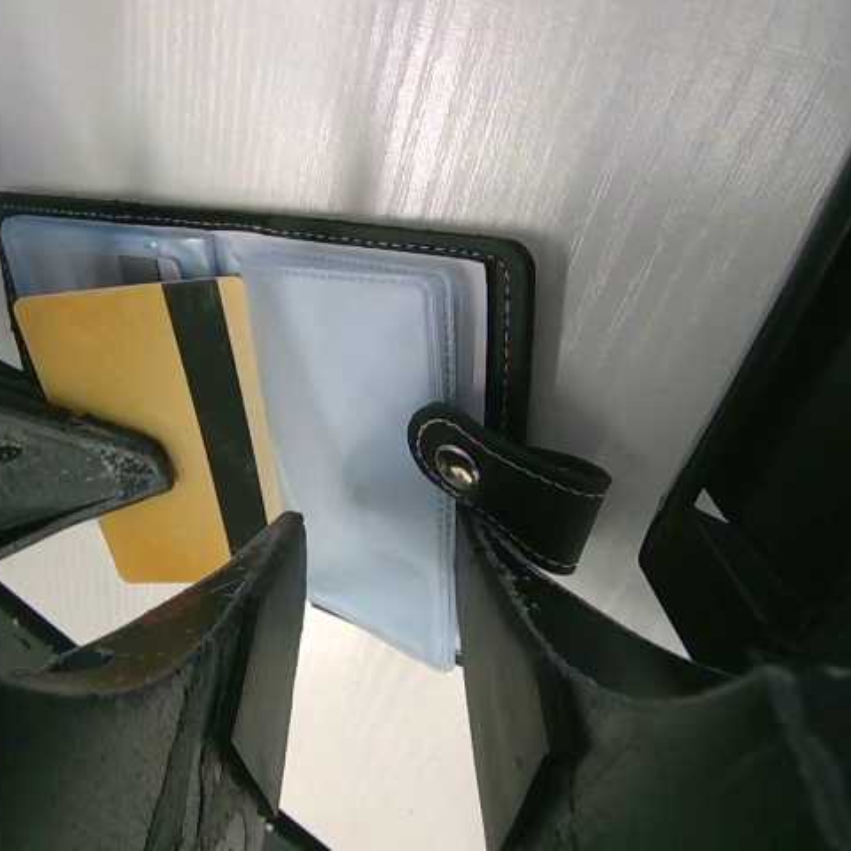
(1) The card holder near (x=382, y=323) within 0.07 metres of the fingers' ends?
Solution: Yep.
